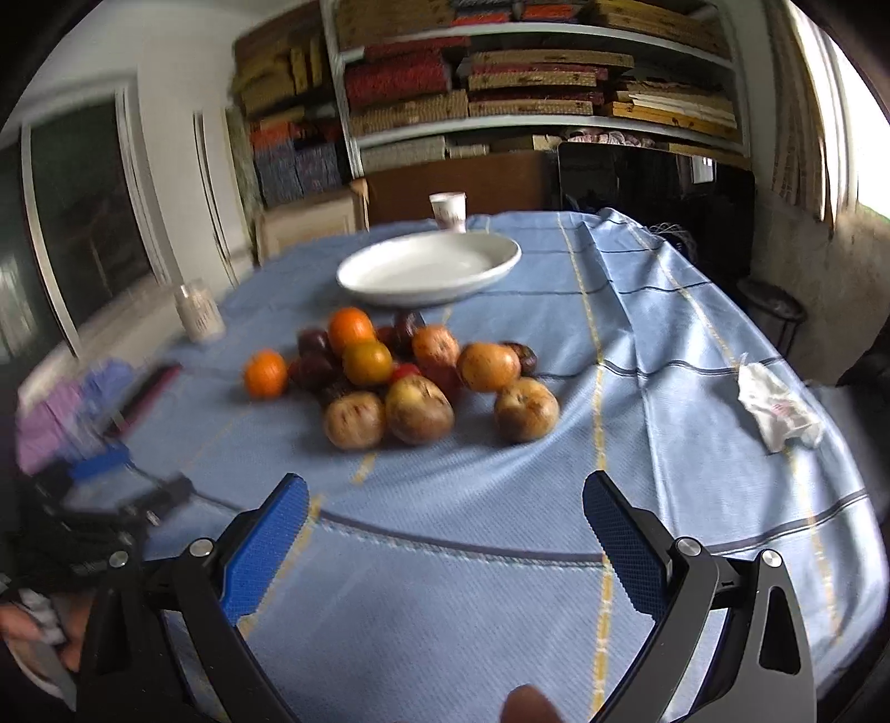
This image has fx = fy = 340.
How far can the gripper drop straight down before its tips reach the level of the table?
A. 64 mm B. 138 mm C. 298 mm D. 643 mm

A

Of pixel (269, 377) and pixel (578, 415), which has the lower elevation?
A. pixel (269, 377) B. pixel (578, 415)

B

